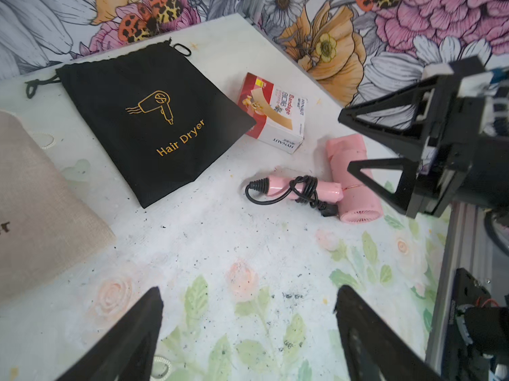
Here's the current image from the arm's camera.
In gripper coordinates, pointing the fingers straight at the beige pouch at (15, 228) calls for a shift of 22 centimeters left and 5 centimeters down.
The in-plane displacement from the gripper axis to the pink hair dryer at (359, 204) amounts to 17 centimeters right and 12 centimeters down.
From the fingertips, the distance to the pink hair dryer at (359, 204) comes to 32 centimeters.
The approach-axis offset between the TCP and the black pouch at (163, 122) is 31 centimeters.
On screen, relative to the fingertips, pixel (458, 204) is higher.
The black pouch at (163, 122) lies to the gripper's left.
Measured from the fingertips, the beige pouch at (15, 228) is 24 centimeters away.
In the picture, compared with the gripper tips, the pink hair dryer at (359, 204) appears higher.
